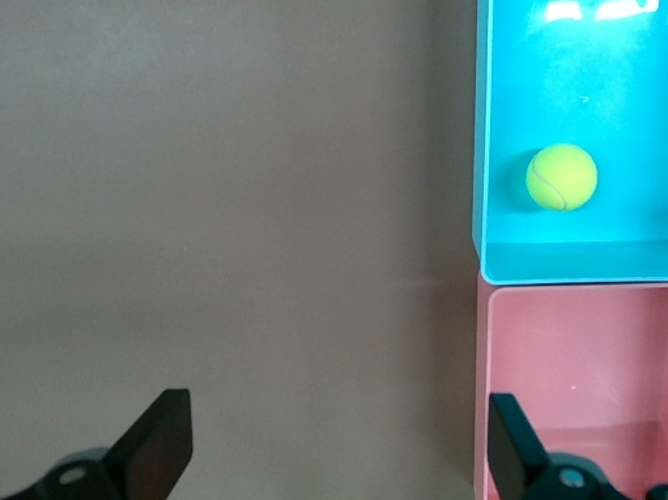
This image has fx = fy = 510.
the tennis ball width ... 6 centimeters
nearer to lens (the pink bin seen at [622, 374] / the blue bin seen at [633, 21]) ... the blue bin
estimated depth of the tennis ball ... 47 centimeters
